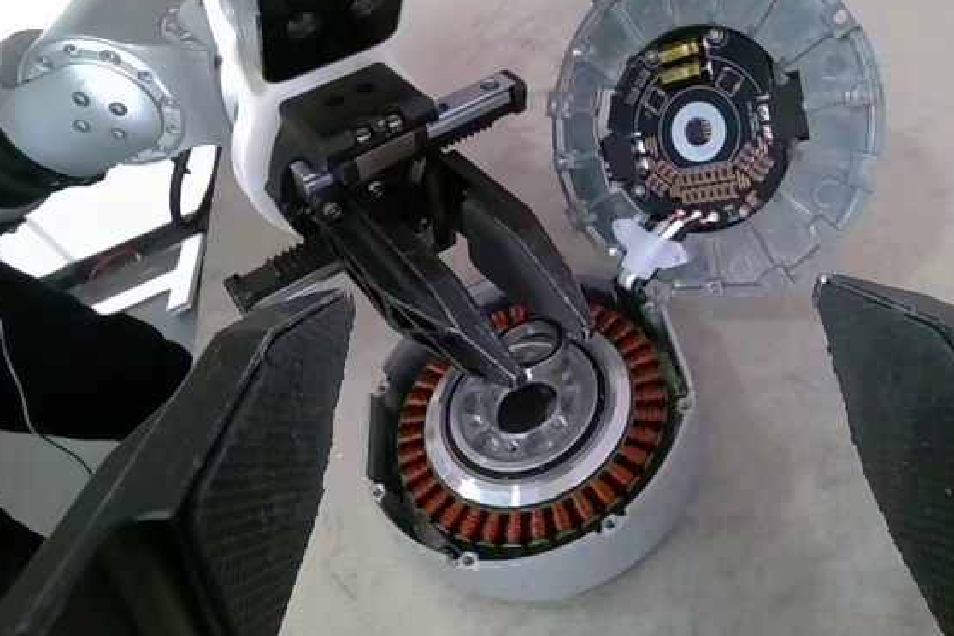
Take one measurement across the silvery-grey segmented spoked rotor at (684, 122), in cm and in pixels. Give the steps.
Physical span ≈ 8.4 cm
Edges: (554, 142), (882, 94)
Span in pixels = sqrt((882 - 554)^2 + (142 - 94)^2) = 331 px
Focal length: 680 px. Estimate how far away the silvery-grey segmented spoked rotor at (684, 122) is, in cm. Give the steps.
Distance = focal length * physical span / span in pixels = 680 * 8.4 / 331 = 17.3 cm
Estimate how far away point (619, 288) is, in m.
0.186
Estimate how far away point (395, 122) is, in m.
0.187
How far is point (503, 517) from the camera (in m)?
0.164
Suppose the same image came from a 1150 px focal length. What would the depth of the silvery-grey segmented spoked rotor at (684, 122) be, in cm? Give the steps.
Distance = focal length * physical span / span in pixels = 1150 * 8.4 / 331 = 29.2 cm
